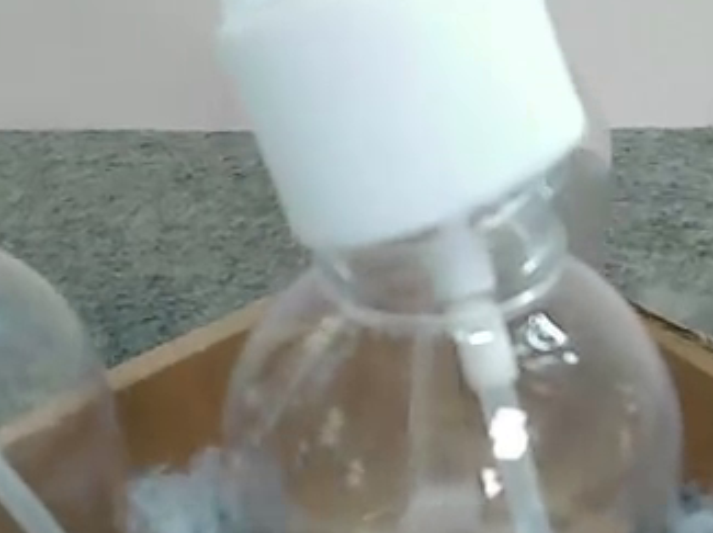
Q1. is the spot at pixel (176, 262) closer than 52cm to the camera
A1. yep

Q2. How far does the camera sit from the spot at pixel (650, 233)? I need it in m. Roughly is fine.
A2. 0.26m

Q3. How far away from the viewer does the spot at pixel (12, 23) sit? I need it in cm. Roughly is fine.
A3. 33cm

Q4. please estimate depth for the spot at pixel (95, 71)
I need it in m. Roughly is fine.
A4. 0.33m

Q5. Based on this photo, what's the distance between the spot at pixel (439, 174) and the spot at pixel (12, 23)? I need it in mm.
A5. 282mm

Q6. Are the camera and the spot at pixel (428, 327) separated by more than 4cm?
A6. yep

